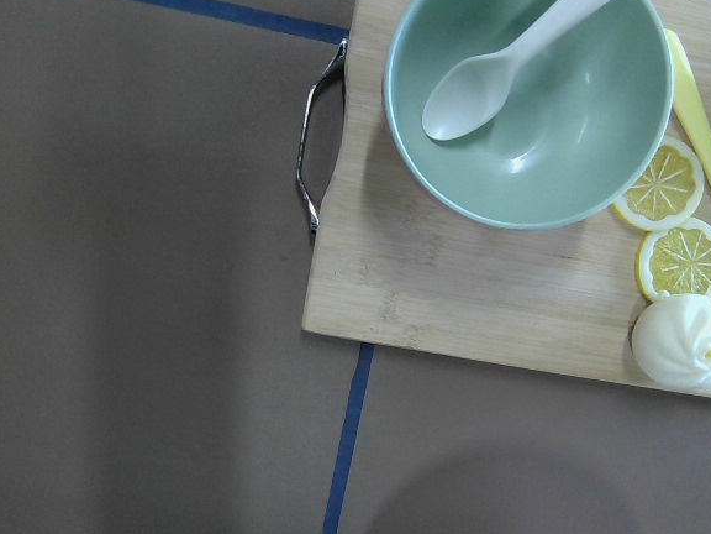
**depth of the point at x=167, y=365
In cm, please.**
35.5 centimeters.

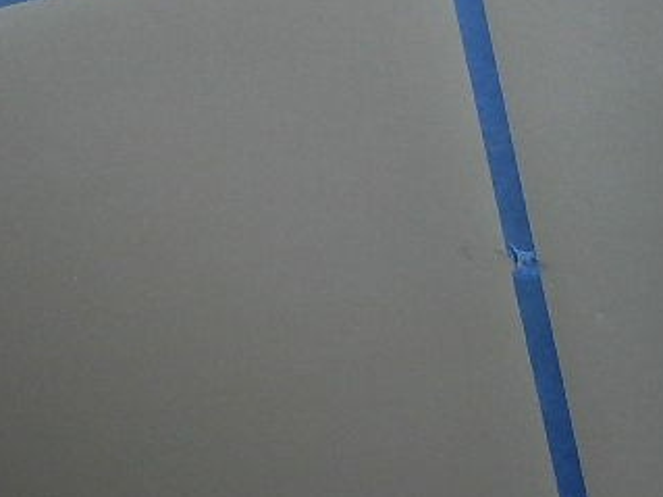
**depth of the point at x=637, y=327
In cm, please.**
35.8 centimeters.

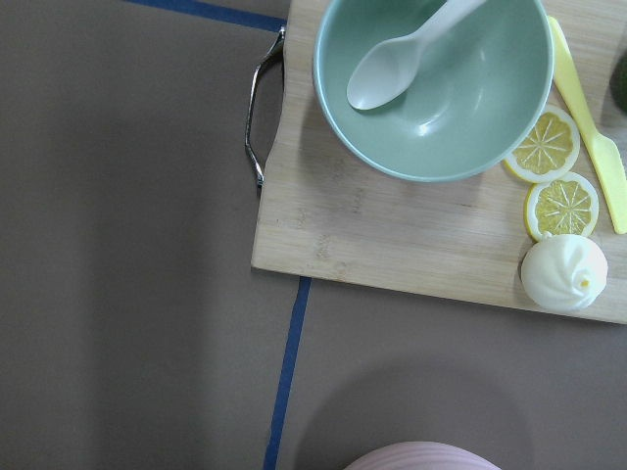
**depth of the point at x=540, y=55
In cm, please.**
26.5 centimeters.

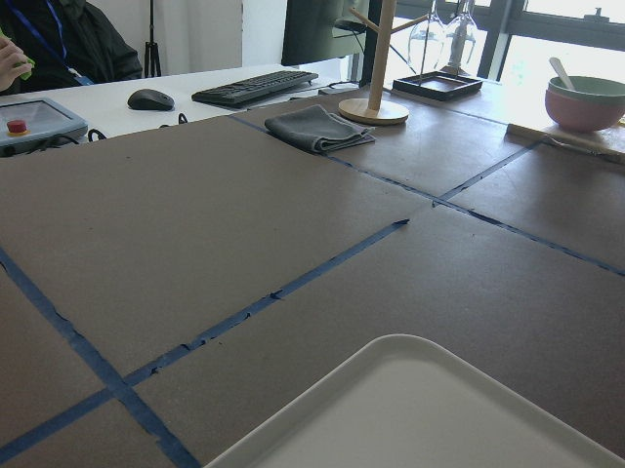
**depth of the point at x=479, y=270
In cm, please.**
40.9 centimeters.

